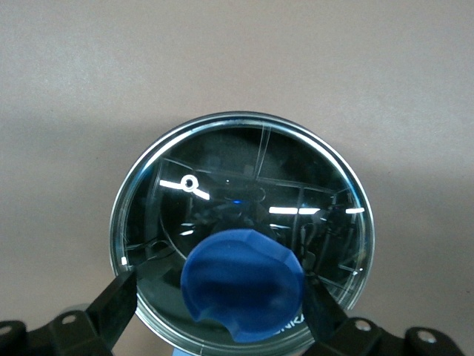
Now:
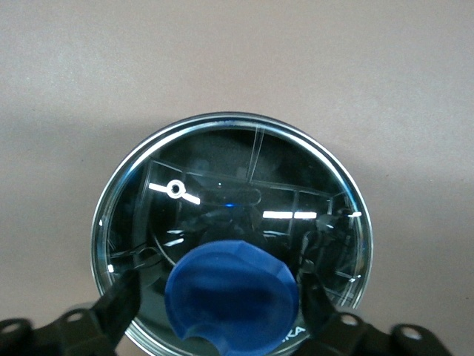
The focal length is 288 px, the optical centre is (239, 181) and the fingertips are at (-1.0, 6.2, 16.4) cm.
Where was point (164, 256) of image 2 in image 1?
[175, 249]
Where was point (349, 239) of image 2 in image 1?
[352, 233]
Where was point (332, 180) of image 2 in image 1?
[336, 176]
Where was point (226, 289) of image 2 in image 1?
[236, 275]
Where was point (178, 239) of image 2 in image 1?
[191, 230]
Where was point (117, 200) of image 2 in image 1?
[133, 195]
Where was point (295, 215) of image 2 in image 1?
[300, 210]
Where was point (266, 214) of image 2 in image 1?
[272, 210]
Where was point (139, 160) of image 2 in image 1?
[154, 157]
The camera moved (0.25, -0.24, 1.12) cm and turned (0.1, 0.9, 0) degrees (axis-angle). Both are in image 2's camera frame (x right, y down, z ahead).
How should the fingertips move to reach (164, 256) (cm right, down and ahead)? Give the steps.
Same point in image 1: (175, 249)
Lens distortion: small
Corrected for the turn = (175, 249) rotated by (-0.1, -0.9, 0) degrees = (170, 250)
Shift in x = 170 - 164 = 6 px, too small to triangulate
Depth: about 19.8 cm
Right of the camera = (x - centre x) * depth / focal length = (164 - 239) * 19.8 / 288 = -5.2 cm
Down from the camera = (y - centre y) * depth / focal length = (256 - 181) * 19.8 / 288 = 5.2 cm
From the fingertips = (right, down, depth) - fingertips = (-5.2, 5.2, 19.8) - (-1.0, 6.2, 16.4) = (-4.2, -1.0, 3.4) cm
Between the fingers? no
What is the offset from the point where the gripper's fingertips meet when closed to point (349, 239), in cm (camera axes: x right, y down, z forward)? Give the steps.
Same point in image 1: (352, 233)
Lens distortion: small
Corrected for the turn = (352, 233) rotated by (-0.1, -0.9, 0) degrees = (347, 233)
Shift in y = 233 - 239 = -6 px, too small to triangulate
Depth: about 18.4 cm
Right of the camera = (x - centre x) * depth / focal length = (349 - 239) * 18.4 / 288 = 7.0 cm
Down from the camera = (y - centre y) * depth / focal length = (239 - 181) * 18.4 / 288 = 3.7 cm
From the fingertips = (right, down, depth) - fingertips = (7.0, 3.7, 18.4) - (-1.0, 6.2, 16.4) = (8.0, -2.5, 2.0) cm
Between the fingers? no
